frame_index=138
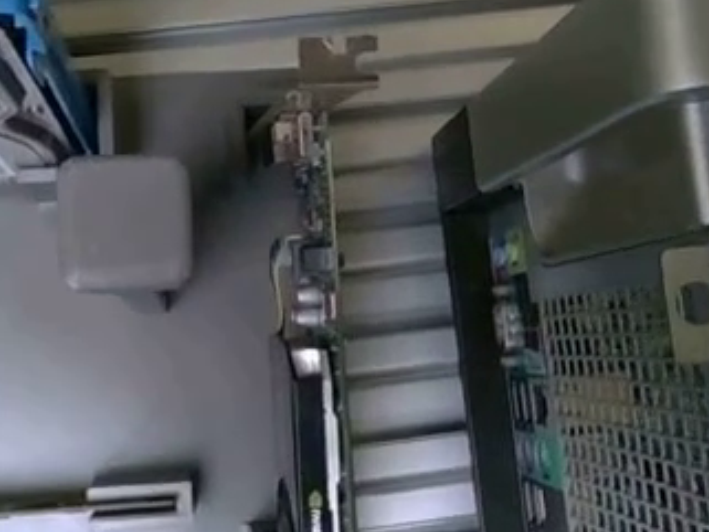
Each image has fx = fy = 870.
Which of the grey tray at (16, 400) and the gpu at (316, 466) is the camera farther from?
the grey tray
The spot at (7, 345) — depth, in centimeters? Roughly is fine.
30 centimetres
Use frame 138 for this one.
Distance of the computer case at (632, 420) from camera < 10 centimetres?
no
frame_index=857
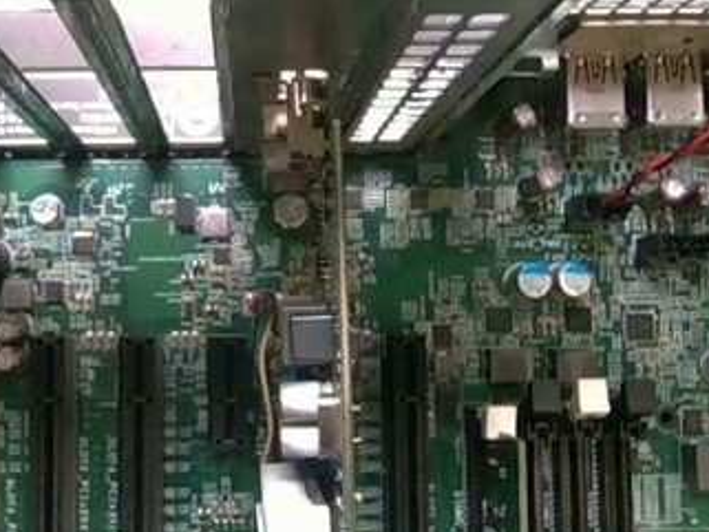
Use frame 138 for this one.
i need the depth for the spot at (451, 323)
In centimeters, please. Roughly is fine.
34 centimetres
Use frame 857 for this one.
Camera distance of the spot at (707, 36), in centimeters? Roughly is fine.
19 centimetres
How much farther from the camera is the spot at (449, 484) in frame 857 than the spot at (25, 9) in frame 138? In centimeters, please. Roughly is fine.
4 centimetres
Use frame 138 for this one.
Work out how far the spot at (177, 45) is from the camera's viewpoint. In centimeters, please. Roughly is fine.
33 centimetres
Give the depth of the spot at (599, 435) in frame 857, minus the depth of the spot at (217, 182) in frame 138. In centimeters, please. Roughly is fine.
-11 centimetres
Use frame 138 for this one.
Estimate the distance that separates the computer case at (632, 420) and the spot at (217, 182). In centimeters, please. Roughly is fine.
17 centimetres
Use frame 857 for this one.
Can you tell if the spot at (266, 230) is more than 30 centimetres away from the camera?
no
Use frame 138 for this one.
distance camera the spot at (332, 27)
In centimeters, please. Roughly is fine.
34 centimetres
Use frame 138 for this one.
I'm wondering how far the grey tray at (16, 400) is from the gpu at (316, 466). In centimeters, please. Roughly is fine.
13 centimetres
